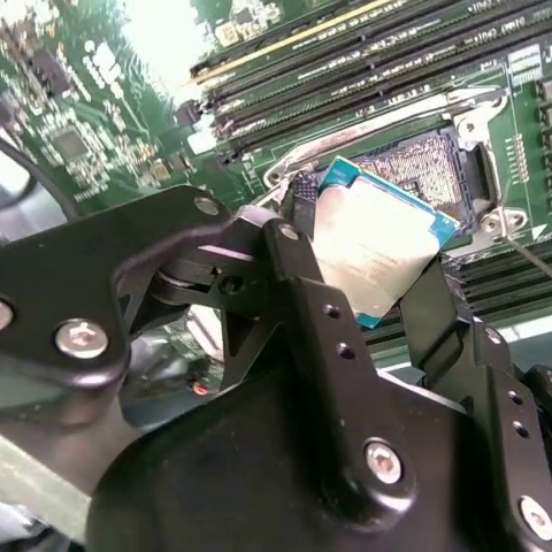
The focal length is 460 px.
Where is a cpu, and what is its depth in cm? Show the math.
Location: (376, 248)
Opposite edges: (318, 184), (416, 279)
Size in the image = sqrt((416 - 318)^2 + (279 - 184)^2) = 136 px
Actual size: about 4.6 cm
Depth = focal length * actual size / size in the image = 460 * 4.6 / 136 = 15.6 cm
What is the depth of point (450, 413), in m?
0.088
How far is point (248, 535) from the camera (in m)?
0.052
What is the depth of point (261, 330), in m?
0.094
